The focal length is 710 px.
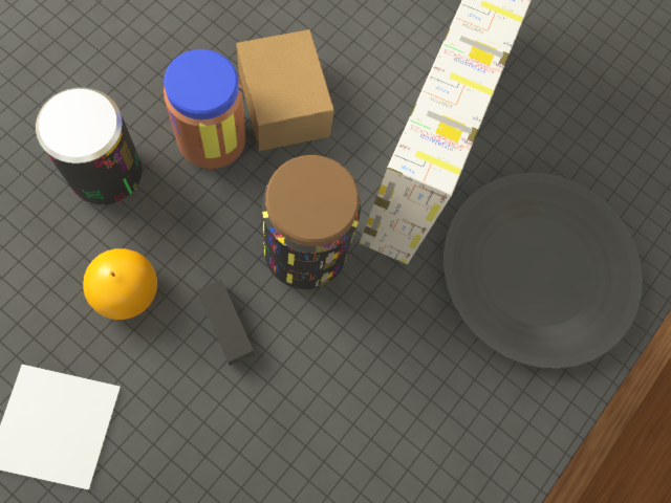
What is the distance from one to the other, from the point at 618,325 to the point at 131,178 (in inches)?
19.80

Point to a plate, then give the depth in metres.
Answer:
(542,270), 0.733 metres

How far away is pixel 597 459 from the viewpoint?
1.56m

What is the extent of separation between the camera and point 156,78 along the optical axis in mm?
766

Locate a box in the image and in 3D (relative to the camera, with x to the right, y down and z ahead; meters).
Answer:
(442, 126), at (0.085, -0.099, 0.562)

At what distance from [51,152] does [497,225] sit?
1.434 ft

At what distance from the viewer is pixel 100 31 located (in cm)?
77.7

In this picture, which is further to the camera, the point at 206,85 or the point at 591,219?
the point at 591,219

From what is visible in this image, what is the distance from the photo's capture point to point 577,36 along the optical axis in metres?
0.83

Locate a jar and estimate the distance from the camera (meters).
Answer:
(309, 220), 0.574 meters

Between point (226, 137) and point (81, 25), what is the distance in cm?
24.2

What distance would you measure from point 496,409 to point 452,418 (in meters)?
0.04

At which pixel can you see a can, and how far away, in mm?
(89,145), 619 mm

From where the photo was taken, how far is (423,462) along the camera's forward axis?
2.196ft

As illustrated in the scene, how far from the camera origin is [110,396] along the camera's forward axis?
26.01 inches

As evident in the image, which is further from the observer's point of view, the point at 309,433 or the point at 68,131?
the point at 309,433

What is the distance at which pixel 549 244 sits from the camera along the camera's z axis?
2.434 ft

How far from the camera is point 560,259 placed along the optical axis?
2.421ft

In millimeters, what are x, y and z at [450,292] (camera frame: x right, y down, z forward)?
(113, 41, 702)

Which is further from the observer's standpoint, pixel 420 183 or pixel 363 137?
pixel 363 137

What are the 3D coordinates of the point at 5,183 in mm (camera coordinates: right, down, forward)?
(-332, -68, 717)
